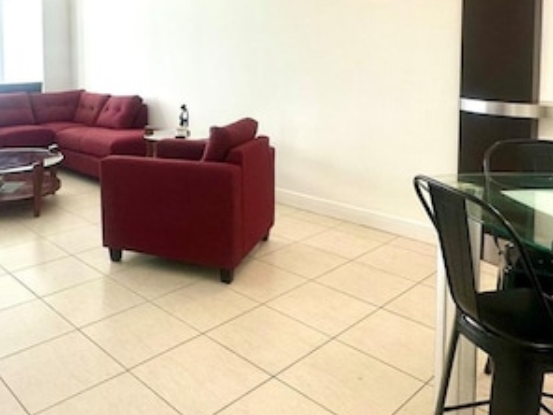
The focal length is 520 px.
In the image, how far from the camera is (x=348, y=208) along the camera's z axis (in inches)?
175

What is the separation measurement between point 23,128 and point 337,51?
3.85 m

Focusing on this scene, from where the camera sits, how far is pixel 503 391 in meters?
1.59

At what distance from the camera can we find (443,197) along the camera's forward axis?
157 centimetres

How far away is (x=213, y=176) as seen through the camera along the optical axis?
3.10 meters

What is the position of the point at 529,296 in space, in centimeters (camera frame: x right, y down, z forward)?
(81, 27, 185)

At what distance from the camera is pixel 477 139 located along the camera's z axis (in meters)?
3.50

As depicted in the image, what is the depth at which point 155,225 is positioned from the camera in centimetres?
329

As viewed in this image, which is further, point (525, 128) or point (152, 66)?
point (152, 66)

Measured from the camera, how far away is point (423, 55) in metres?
3.72

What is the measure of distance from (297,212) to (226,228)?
1.65 metres

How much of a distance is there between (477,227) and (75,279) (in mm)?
2332

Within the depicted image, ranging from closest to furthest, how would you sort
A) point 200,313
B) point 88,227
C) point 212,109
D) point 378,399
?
point 378,399 < point 200,313 < point 88,227 < point 212,109

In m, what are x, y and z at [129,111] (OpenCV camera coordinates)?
(-1.74, -1.14, 5.83)

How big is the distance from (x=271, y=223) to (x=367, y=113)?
3.82 ft

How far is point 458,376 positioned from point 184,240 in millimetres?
1725

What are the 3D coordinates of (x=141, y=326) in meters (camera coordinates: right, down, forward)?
(-0.71, 0.59, 2.73)

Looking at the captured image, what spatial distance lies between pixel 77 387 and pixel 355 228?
8.52ft

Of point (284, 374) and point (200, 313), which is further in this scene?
point (200, 313)

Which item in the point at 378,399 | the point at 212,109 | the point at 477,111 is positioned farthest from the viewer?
the point at 212,109

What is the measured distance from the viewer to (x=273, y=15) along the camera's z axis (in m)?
4.52

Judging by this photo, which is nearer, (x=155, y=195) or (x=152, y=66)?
(x=155, y=195)

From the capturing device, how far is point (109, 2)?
6.37 meters
